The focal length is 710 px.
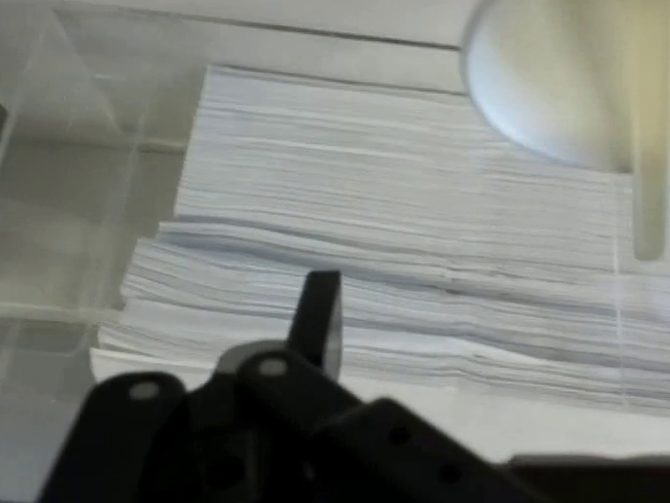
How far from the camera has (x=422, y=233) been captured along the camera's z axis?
1.008 ft

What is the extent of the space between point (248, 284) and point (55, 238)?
18.9cm

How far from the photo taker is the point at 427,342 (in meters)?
0.273

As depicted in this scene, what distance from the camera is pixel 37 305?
419 millimetres

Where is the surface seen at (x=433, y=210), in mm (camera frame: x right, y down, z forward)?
(44, -18, 314)

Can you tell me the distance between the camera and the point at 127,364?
0.897ft

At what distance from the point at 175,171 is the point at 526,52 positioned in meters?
0.311

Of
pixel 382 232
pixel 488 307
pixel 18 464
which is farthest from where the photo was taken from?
pixel 18 464

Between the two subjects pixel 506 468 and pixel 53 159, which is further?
pixel 53 159

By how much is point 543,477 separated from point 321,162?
9.75 inches

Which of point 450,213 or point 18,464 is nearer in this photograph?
point 450,213

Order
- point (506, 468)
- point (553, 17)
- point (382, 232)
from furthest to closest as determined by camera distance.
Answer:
point (382, 232)
point (553, 17)
point (506, 468)

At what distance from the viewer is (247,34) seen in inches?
12.84

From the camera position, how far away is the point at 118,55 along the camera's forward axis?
14.04 inches

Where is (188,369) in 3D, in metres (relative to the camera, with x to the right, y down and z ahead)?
(-0.053, 0.043, 0.270)

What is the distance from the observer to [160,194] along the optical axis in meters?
0.436

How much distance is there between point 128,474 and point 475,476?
0.142ft

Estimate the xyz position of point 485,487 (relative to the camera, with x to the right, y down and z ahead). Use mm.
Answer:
(17, 27, 81)

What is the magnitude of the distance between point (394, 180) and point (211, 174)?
81 millimetres

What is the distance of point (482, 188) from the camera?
319 mm

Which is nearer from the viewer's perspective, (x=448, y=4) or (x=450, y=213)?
(x=448, y=4)

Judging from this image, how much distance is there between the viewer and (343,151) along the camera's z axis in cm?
32.7

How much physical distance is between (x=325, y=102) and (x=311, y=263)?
0.283ft
